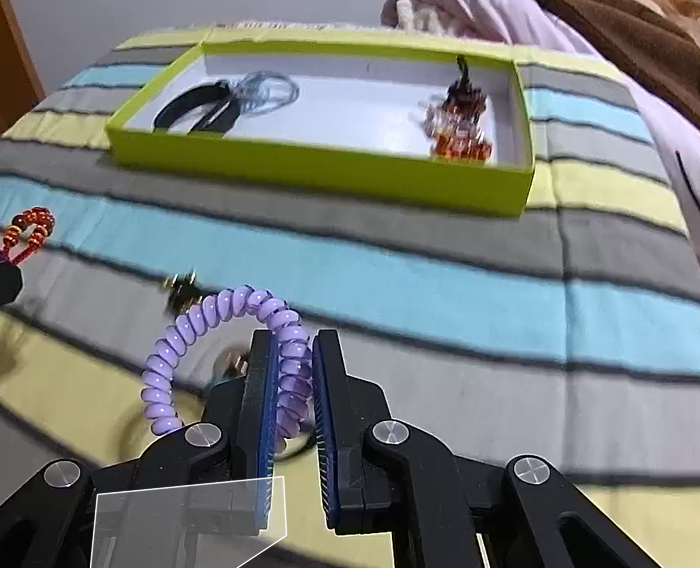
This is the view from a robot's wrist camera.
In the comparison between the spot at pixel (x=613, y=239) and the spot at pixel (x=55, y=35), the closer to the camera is the spot at pixel (x=613, y=239).
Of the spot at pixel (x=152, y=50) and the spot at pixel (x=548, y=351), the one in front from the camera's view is the spot at pixel (x=548, y=351).
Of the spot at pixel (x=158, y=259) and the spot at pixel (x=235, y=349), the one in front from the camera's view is the spot at pixel (x=235, y=349).
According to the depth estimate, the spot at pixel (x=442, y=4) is 600 millimetres from the camera.
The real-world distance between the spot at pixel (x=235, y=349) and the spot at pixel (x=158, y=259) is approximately 79 millimetres.
